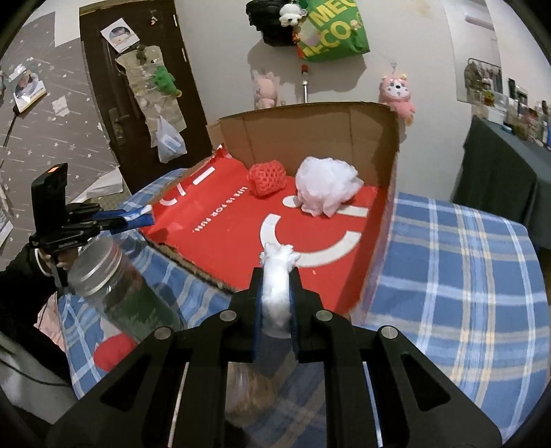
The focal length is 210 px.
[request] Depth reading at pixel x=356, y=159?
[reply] 12.5 inches
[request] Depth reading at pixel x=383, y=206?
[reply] 10.6 inches
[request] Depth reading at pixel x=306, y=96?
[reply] 39.5 inches
